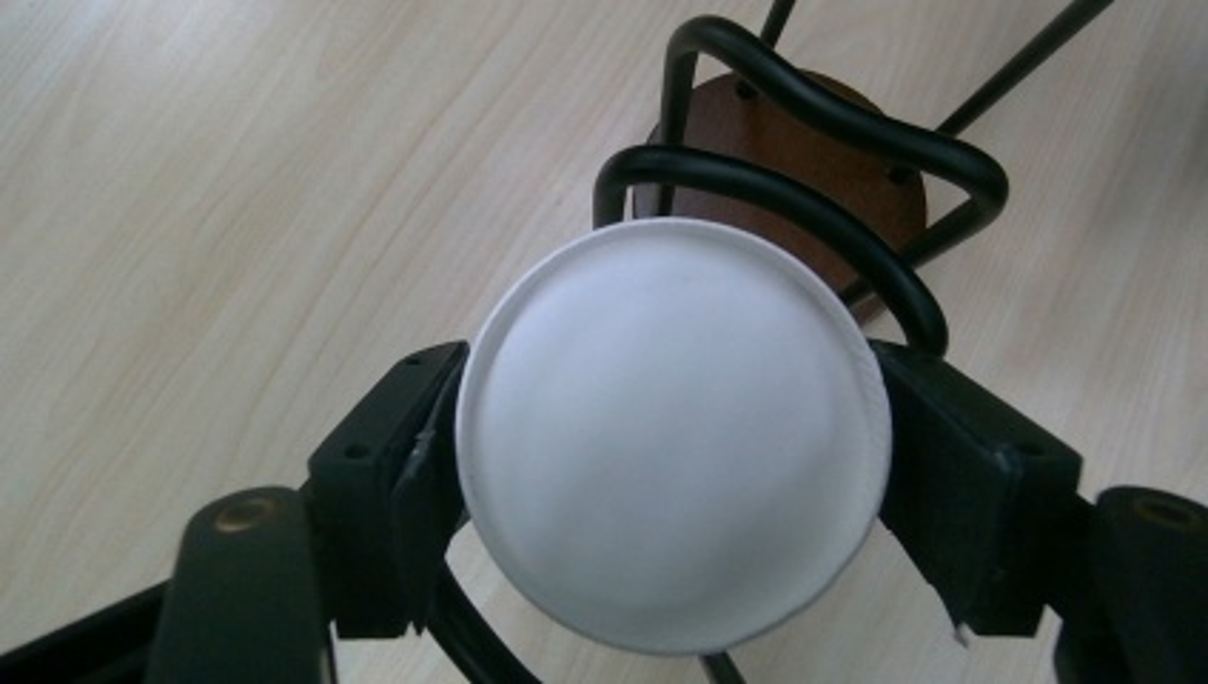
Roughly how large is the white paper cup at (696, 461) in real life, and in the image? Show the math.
Real size ≈ 5.1 cm
Edge pixels: (519, 284), (824, 589)
Apparent size = √((824 − 519)² + (589 − 284)²) = 431 px
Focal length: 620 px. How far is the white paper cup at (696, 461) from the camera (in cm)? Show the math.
Depth = focal length × real size / apparent size = 620 × 5.1 / 431 = 7.3 cm
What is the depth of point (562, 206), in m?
0.23
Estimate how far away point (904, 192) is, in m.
0.23
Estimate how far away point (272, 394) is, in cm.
22.2
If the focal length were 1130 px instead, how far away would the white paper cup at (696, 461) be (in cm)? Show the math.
Depth = focal length × real size / apparent size = 1130 × 5.1 / 431 = 13.4 cm
